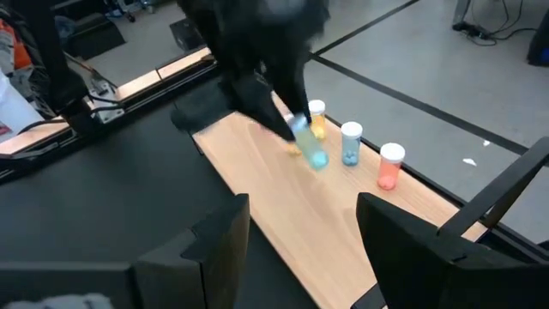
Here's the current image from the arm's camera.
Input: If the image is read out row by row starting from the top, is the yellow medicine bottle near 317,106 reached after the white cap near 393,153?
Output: no
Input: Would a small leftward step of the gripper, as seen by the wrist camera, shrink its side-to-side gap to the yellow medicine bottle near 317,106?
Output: no
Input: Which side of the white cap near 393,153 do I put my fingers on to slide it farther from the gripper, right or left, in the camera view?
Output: left
